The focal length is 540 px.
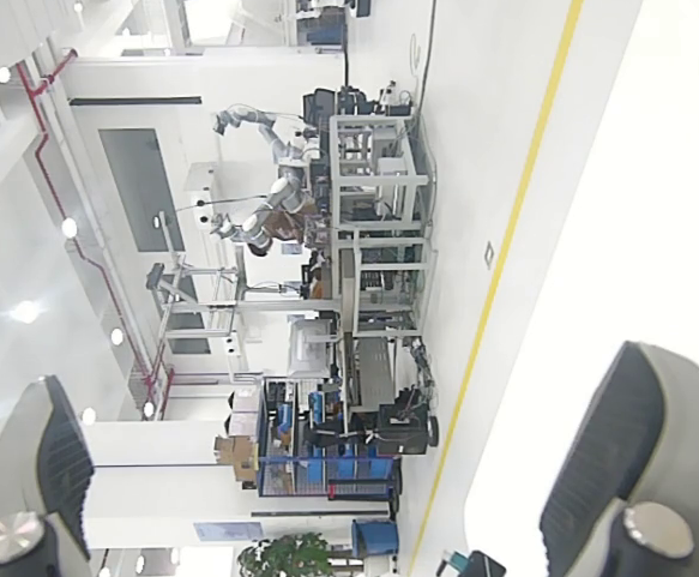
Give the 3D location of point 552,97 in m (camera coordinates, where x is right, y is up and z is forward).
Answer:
(0.797, 0.740, 2.264)

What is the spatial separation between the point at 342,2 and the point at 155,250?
3.785 meters

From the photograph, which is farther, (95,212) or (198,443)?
(95,212)

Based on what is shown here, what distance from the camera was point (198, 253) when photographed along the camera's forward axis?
6.961 metres

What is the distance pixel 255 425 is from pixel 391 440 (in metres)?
1.768

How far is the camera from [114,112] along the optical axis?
21.692 ft

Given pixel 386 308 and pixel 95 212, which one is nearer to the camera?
pixel 386 308

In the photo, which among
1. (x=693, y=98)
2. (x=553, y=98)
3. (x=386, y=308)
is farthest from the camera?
(x=386, y=308)

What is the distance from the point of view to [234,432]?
18.069 feet

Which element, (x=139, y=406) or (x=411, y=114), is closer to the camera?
(x=411, y=114)

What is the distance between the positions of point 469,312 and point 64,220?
16.468 feet

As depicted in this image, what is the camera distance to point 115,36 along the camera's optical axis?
6.705m

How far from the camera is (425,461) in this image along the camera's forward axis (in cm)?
444.6

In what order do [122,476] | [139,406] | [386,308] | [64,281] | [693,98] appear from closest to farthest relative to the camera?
[693,98] → [386,308] → [122,476] → [64,281] → [139,406]

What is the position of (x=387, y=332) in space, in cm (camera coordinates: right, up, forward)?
(30.4, -41.2, 457.4)

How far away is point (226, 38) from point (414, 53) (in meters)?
3.076

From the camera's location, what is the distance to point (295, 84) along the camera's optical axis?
21.159 ft

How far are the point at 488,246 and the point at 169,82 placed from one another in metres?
5.038

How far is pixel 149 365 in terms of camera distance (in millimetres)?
7151

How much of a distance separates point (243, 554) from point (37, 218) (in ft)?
14.294

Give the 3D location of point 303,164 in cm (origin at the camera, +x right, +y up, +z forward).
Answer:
(-38.6, 95.1, 438.2)

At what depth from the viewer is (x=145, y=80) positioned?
21.199ft

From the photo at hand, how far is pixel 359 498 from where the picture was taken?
5537 mm
